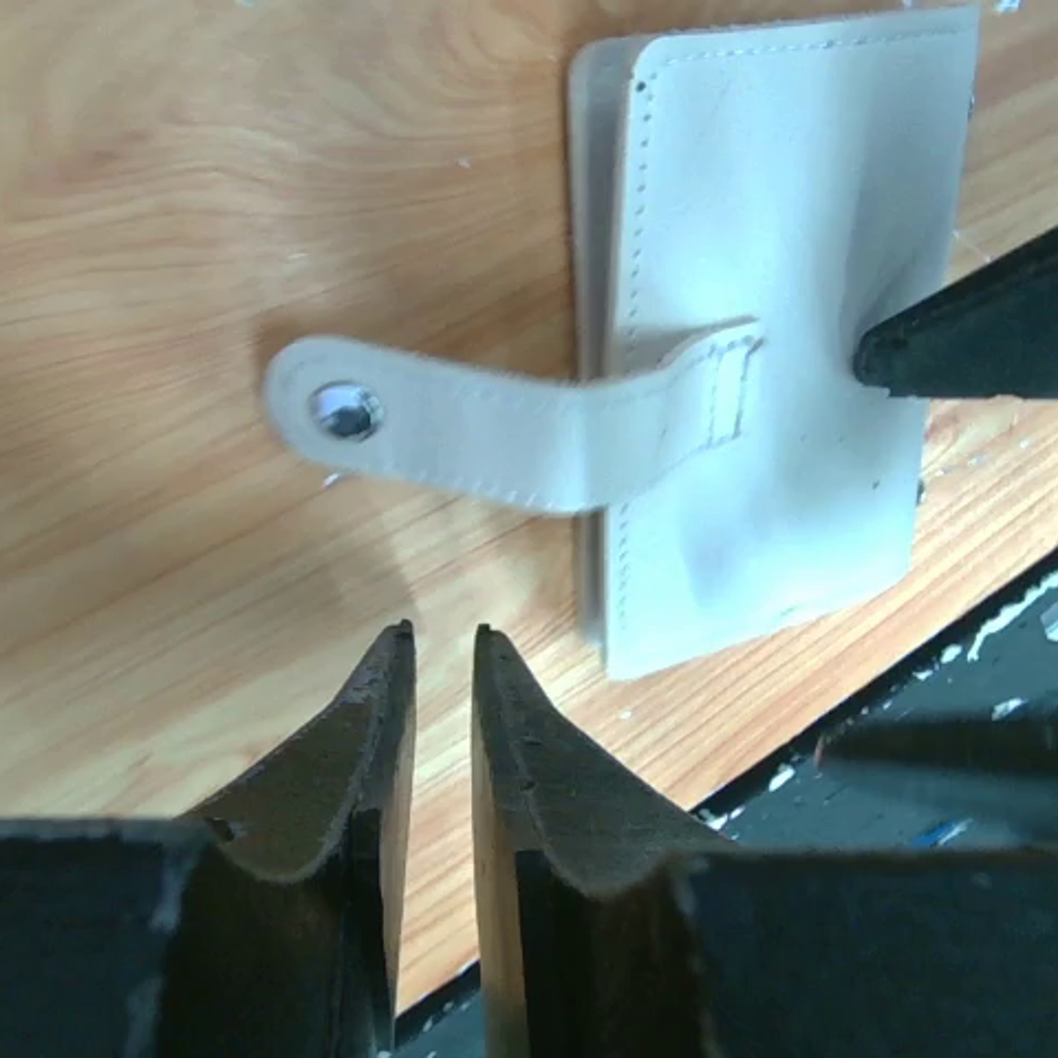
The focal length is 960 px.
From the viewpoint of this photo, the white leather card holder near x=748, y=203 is 14.2 cm away.
